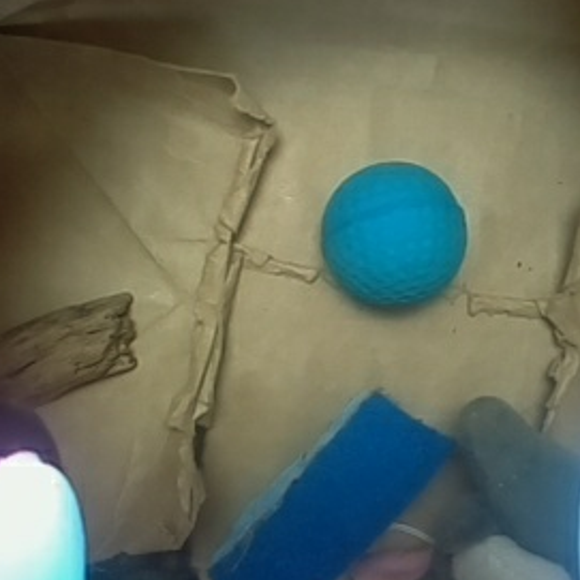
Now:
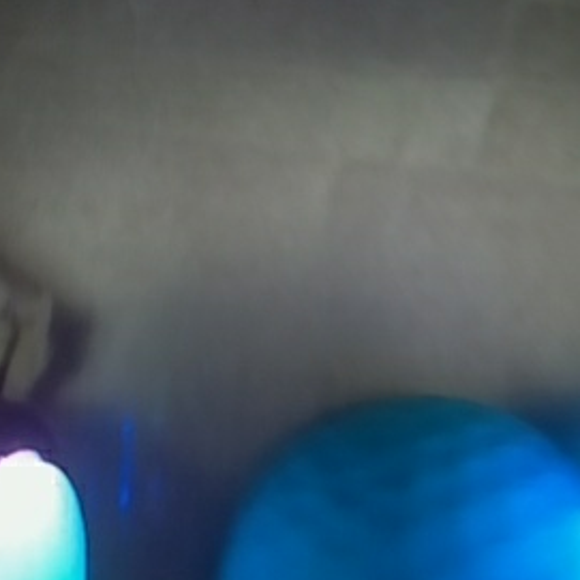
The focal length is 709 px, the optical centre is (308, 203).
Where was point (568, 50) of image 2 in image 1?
[460, 44]
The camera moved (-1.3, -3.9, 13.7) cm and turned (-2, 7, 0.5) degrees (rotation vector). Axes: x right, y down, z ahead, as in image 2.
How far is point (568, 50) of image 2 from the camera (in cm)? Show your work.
In image 1: (460, 44)
Lens distortion: small
With the camera's turn undone = (460, 44) rotated by (2, -7, -0.5) degrees = (371, 20)
Disparity in x = 371 − 568 = -197 px
Pixels from centre = 371 − 308 = 63 px
Depth = (focal length × move right − pixels from centre × move ahead) ÷ disparity = (709 × (-1.3) − 63 × 13.7) ÷ (-197) = (-921.7 − 863.1) ÷ (-197) = -1784.8 ÷ (-197) = 9.1 cm
